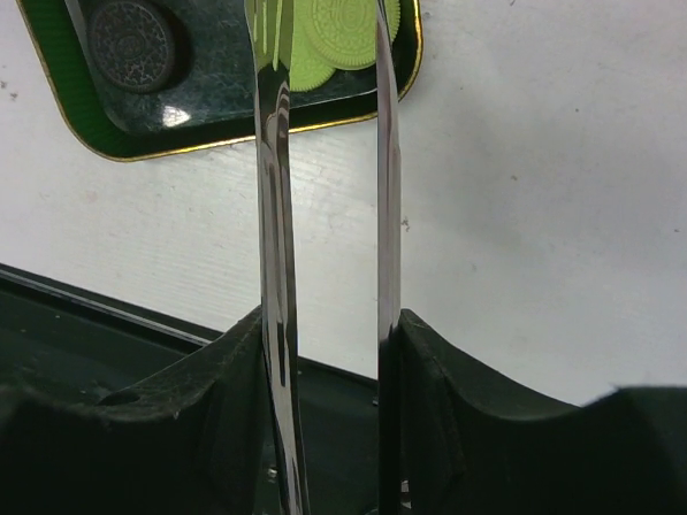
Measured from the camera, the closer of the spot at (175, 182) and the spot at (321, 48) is the spot at (321, 48).
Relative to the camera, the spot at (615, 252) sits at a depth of 0.237 m.
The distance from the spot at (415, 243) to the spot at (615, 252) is 0.104 m.
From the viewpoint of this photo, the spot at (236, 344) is 0.105 m away.
